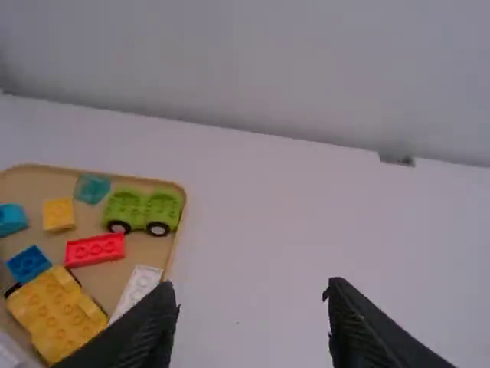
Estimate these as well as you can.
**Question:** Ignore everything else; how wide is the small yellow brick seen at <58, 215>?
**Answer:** The small yellow brick seen at <58, 215> is approximately 3.5 cm in width.

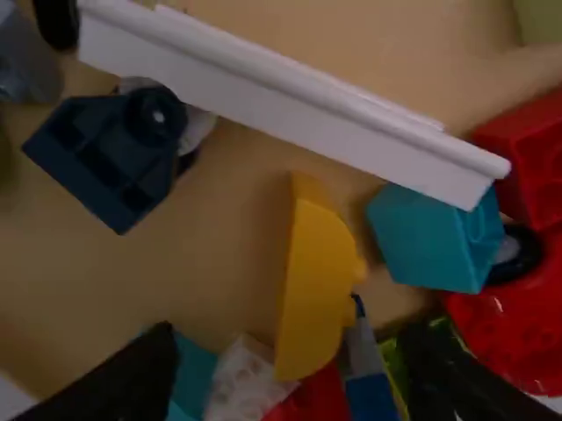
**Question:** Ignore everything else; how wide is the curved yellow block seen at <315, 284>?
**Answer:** The curved yellow block seen at <315, 284> is approximately 2.2 cm in width.

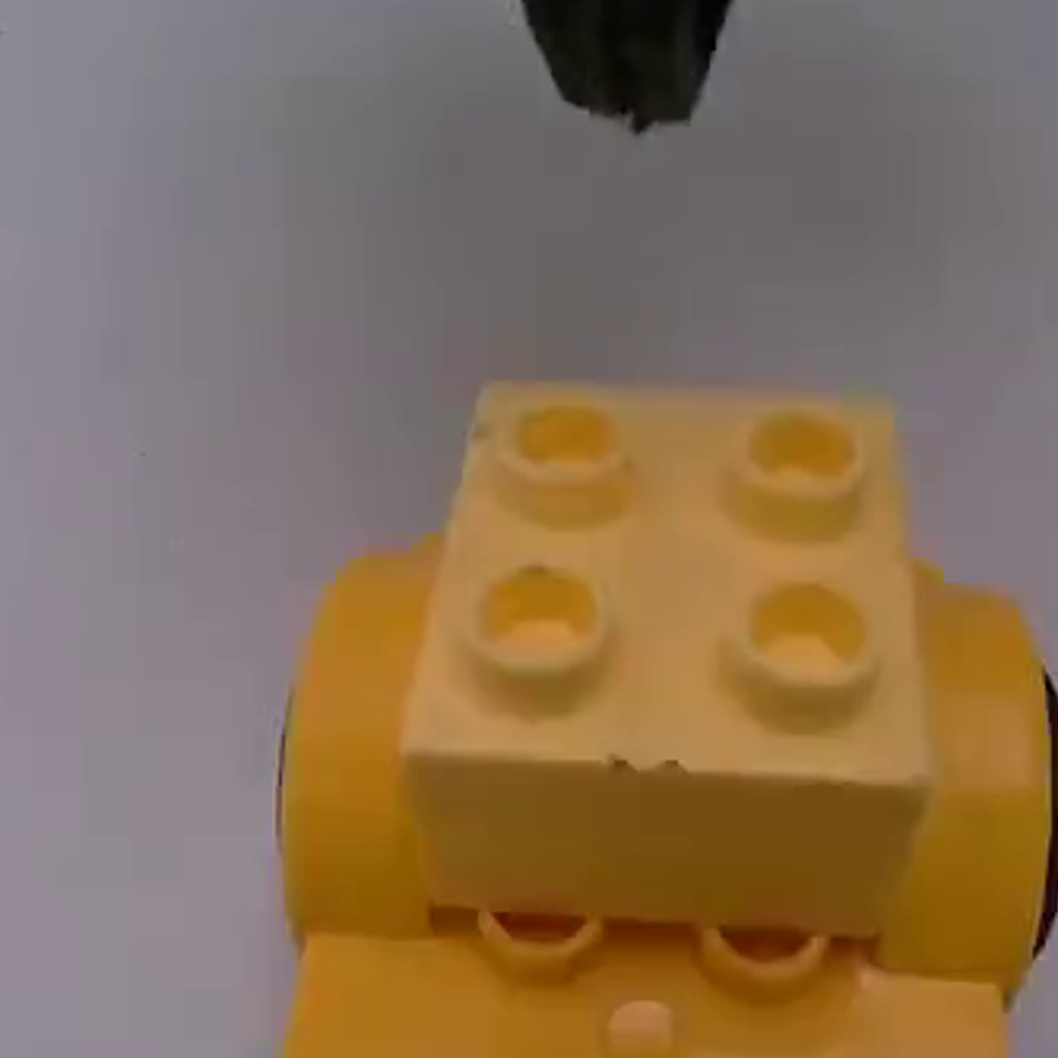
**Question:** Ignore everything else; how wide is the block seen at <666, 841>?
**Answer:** The block seen at <666, 841> is approximately 3.1 cm in width.

